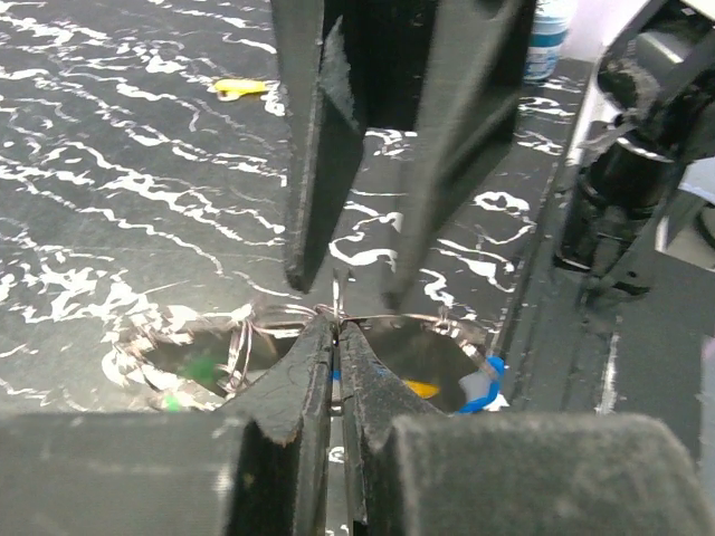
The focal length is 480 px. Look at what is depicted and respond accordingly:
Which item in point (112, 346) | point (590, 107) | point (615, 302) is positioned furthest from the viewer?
point (590, 107)

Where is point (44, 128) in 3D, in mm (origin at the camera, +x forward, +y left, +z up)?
(434, 290, 129)

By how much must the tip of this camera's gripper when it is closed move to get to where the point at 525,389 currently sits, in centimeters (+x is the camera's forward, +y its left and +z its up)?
(15.3, -11.1, -5.6)

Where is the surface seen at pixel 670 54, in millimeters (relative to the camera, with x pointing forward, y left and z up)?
(300, -192, 131)

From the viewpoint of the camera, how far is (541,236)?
385 millimetres

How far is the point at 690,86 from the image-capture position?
29.9 centimetres

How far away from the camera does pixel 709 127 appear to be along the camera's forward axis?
0.310m

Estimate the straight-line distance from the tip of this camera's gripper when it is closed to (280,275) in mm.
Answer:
201

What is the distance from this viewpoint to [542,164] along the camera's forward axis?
0.441 metres

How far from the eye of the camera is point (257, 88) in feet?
1.605

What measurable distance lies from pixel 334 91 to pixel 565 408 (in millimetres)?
244

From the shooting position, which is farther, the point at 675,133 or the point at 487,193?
the point at 487,193

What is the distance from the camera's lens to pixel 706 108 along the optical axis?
0.297 metres

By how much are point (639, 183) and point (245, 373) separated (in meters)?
0.316

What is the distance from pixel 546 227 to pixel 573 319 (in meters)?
0.088

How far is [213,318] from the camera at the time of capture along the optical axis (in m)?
0.317

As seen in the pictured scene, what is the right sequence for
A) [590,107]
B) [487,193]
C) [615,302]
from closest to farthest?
1. [615,302]
2. [487,193]
3. [590,107]

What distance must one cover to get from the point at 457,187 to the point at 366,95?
5.9 cm

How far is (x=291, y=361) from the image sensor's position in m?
0.105

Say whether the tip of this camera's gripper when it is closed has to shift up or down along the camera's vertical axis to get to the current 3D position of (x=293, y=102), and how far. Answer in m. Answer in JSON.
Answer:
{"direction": "up", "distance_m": 0.064}

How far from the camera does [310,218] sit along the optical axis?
0.139m

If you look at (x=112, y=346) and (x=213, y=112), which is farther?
(x=213, y=112)

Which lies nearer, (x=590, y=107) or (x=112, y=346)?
(x=112, y=346)

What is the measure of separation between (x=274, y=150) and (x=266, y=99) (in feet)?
0.267

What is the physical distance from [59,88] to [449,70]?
499 mm

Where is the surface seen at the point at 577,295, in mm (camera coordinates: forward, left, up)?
(351, -158, -20)

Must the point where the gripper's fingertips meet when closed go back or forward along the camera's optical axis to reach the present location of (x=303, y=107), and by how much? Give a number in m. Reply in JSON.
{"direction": "back", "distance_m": 0.018}
